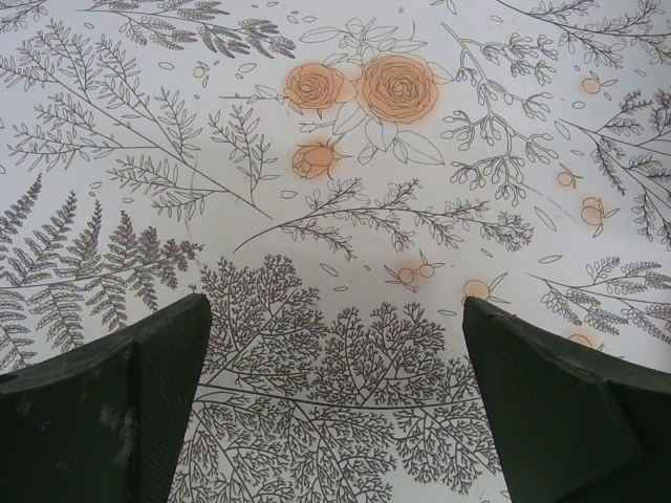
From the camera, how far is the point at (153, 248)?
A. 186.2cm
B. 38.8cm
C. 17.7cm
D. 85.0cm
C.
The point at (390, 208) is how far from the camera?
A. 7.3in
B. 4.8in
A.
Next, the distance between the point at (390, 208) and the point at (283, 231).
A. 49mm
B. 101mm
A.
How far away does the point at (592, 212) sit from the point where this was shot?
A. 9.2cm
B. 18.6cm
B.
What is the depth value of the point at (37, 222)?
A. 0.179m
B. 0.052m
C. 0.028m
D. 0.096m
A.
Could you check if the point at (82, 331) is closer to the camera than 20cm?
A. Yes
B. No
A.
